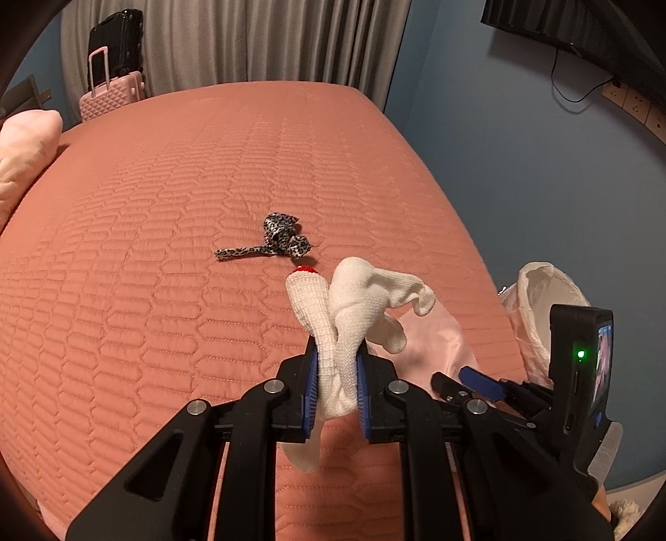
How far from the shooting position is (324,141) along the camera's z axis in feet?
1.56

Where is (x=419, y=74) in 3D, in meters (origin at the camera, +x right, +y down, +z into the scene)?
(0.515, -1.231, 1.178)

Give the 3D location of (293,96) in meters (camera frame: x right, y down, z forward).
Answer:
(-0.145, -0.590, 0.701)

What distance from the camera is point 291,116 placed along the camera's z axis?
0.56m

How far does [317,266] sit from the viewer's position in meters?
0.28

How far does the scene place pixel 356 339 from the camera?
0.09 metres

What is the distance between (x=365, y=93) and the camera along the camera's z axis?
4.306ft

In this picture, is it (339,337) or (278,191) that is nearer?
(339,337)

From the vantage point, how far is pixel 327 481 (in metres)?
0.15

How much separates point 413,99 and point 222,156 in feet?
4.79

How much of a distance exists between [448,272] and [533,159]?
0.71 m

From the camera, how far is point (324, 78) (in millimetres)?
1175

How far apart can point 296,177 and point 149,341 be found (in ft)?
1.00

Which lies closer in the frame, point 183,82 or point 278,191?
point 278,191

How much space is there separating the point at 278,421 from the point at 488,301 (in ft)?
1.01

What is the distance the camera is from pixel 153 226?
27.8 centimetres

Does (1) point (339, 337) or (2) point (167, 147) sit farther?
(2) point (167, 147)

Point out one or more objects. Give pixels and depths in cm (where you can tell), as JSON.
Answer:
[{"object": "salmon quilted bed", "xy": [166, 207], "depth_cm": 30.1}, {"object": "leopard-print strip", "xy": [274, 241], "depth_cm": 26.4}, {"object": "blue wall", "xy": [520, 145], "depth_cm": 65.0}, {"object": "pink pillow", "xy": [25, 145]}, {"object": "white knit glove", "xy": [362, 300], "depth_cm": 10.1}]
